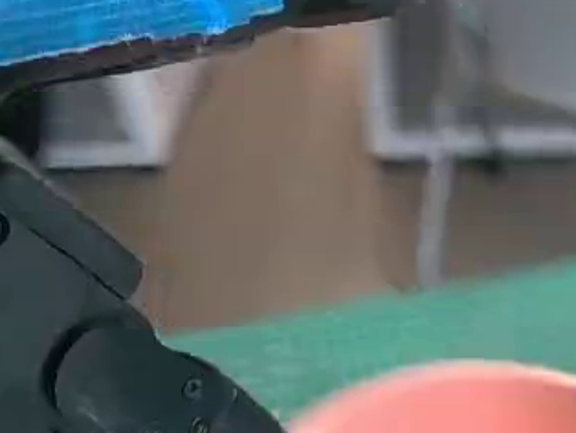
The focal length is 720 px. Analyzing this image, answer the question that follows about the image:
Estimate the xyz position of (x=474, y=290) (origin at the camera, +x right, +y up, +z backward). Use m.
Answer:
(0.114, -0.045, -0.449)

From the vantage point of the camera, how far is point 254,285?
4.878 feet

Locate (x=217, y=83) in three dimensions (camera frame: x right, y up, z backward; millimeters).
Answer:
(-215, 406, -2168)

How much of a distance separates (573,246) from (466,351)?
1138 millimetres

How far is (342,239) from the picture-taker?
155.9 cm

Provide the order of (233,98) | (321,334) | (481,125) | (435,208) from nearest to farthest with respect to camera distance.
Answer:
(321,334) → (435,208) → (481,125) → (233,98)

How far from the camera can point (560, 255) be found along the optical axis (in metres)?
1.439

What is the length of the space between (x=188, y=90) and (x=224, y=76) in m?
0.189

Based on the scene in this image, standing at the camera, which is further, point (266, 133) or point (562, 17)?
point (266, 133)

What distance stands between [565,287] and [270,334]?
0.181 m

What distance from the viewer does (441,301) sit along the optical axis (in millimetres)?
447

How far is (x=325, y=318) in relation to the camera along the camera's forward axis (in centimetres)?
45.3

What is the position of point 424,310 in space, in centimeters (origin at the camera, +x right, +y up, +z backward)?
(8.3, -5.7, -44.4)

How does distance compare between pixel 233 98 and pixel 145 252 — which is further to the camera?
pixel 233 98

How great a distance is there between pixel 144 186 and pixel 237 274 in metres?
0.438

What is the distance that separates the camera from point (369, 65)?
5.106 ft

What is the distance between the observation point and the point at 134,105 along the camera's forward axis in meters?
1.719

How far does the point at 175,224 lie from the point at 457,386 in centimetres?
142.5

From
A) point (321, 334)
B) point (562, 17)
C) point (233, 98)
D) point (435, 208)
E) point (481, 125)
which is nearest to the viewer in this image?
point (321, 334)

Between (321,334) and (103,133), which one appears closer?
(321,334)

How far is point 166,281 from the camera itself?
5.027 ft

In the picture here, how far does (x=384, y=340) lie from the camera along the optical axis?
0.432m

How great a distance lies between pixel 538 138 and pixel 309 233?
0.585 metres
